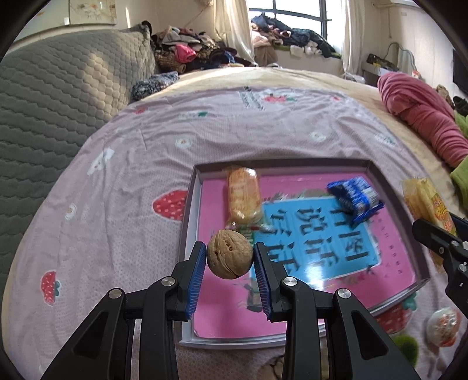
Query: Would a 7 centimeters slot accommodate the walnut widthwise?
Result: yes
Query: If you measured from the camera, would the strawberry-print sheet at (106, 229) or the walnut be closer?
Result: the walnut
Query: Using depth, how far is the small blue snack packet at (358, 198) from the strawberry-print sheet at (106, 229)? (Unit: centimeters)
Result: 36.3 centimeters
